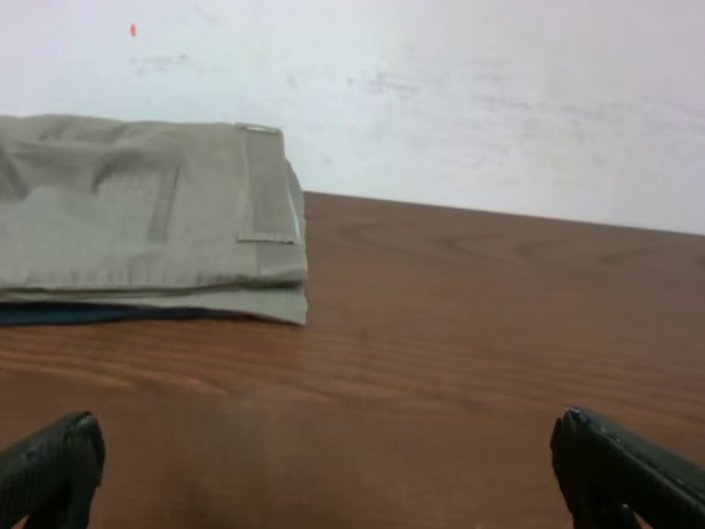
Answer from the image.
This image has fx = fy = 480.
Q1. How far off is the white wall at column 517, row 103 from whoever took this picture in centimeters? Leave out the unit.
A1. 55.8

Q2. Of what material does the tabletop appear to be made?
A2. Brown wood or wood-effect laminate

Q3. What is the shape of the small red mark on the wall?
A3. A small upright oval

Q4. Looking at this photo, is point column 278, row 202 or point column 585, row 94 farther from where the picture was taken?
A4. point column 585, row 94

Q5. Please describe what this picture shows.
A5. A folded greyish-green garment lies on top of something dark blue at the left of a brown wood-grain surface, with a marked white wall behind it and two black gripper fingers at the lower corners.

